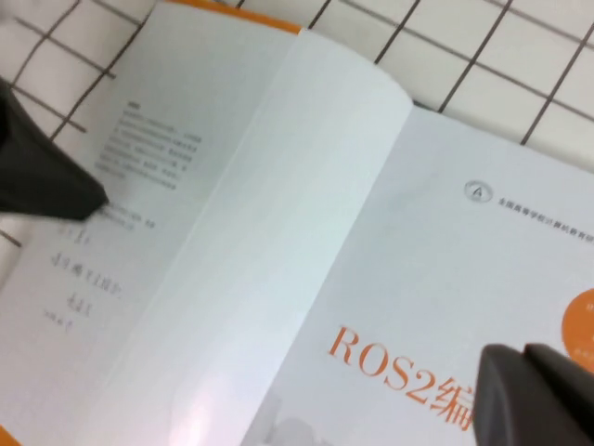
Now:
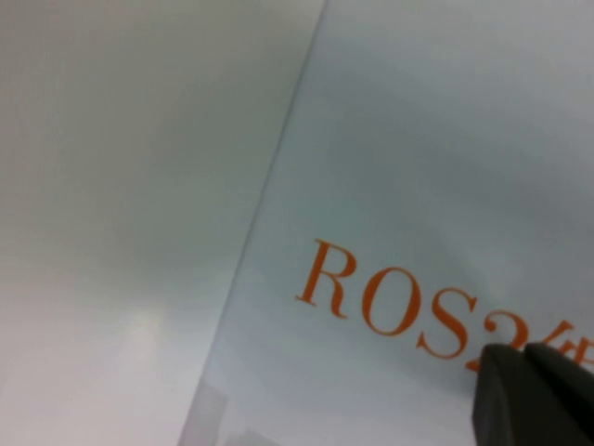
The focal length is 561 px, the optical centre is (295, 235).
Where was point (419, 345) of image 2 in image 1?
[385, 382]
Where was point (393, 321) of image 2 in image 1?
[373, 369]
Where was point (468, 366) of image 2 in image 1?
[407, 395]
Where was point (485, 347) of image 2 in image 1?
on the gripper
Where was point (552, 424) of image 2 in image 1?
on the gripper
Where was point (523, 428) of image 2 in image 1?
on the gripper
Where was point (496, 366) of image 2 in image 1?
on the gripper
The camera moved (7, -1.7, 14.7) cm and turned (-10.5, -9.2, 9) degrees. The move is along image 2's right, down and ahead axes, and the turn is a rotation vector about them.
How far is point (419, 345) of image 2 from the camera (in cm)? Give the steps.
Match in image 1: (385, 382)
Lens distortion: small
With the camera's turn undone = (385, 382) rotated by (10.5, 9.2, -9) degrees = (491, 257)
Disparity in y = 257 - 345 = -88 px
Pixels from centre = 257 - 235 = 22 px
Depth = (focal length * move down - pixels from centre * move ahead) / disparity = (561 * (-1.7) - 22 * 14.7) / (-88) = (-953.7 - 323.4) / (-88) = -1277.1 / (-88) = 14.5 cm
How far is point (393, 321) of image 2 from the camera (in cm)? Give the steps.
Match in image 1: (373, 369)
Lens distortion: small
With the camera's turn undone = (373, 369) rotated by (10.5, 9.2, -9) degrees = (477, 246)
Disparity in x = 477 - 393 = 84 px
Pixels from centre = 477 - 295 = 182 px
Depth = (focal length * move right - pixels from centre * move ahead) / disparity = (561 * 7 - 182 * 14.7) / 84 = (3927 - 2675.4) / 84 = 1251.6 / 84 = 14.9 cm
